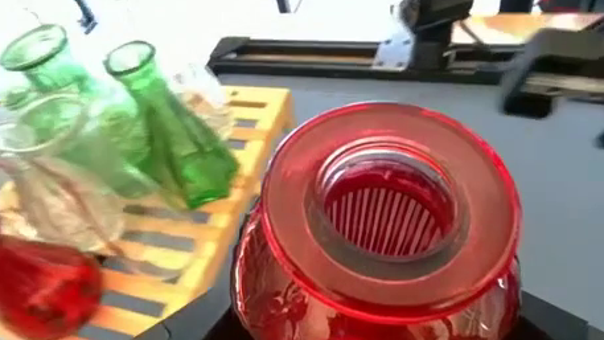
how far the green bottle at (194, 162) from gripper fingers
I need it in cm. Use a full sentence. The green bottle at (194, 162) lies roughly 25.0 cm from the fingertips.
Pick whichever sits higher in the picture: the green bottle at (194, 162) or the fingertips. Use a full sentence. The green bottle at (194, 162) is higher in the picture.
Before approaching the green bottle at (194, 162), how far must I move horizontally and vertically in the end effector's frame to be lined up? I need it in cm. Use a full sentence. The gripper should go 10.5 cm to the left and 2.1 cm down.
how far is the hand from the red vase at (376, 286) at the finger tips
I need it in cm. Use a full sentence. The gap between the jaw tips and the red vase at (376, 286) is about 4.4 cm.
